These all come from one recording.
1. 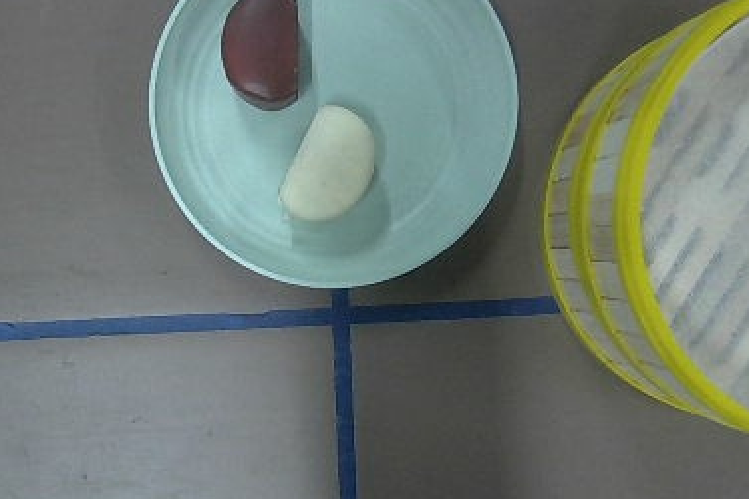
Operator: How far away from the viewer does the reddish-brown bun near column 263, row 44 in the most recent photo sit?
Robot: Seen from the camera, the reddish-brown bun near column 263, row 44 in the most recent photo lies at a depth of 47.8 centimetres.
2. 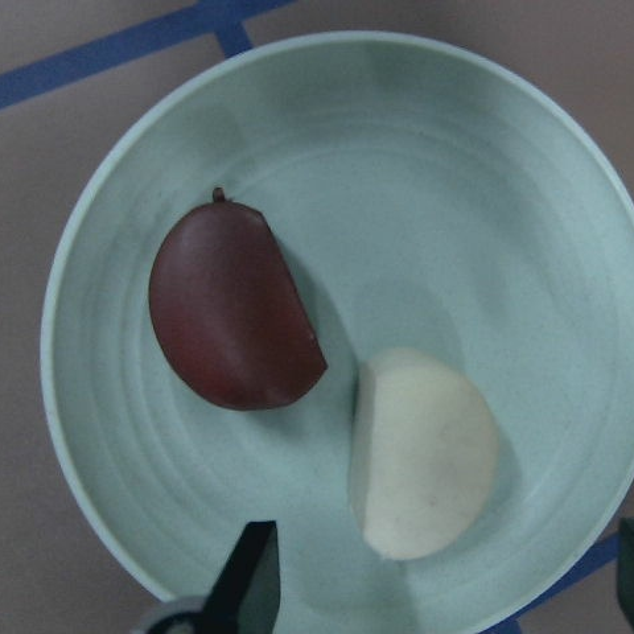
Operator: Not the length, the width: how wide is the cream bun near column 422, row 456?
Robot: The cream bun near column 422, row 456 is approximately 4.8 centimetres in width.
